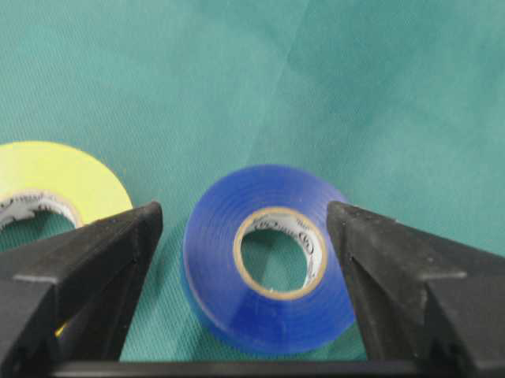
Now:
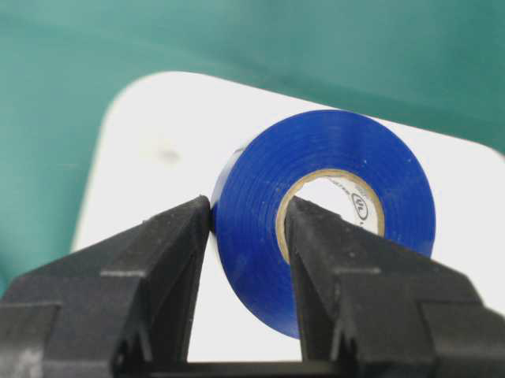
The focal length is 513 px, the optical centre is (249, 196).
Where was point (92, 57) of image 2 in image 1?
out of view
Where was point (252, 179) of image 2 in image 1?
moved
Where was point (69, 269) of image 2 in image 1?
on the gripper
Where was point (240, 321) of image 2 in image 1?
out of view
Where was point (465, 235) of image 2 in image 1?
out of view
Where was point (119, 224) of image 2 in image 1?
out of view
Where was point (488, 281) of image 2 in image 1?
out of view
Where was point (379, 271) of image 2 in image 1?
on the gripper
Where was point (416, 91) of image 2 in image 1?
out of view
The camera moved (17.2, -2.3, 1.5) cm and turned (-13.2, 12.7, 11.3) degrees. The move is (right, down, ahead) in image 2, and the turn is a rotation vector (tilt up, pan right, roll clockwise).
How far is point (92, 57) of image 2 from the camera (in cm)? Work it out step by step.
Same point in image 1: out of view, so can't triangulate
Depth by eye ≈ 26.3 cm
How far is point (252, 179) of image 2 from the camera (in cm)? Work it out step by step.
Same point in image 1: it moved, so can't triangulate
Depth by eye ≈ 15.3 cm
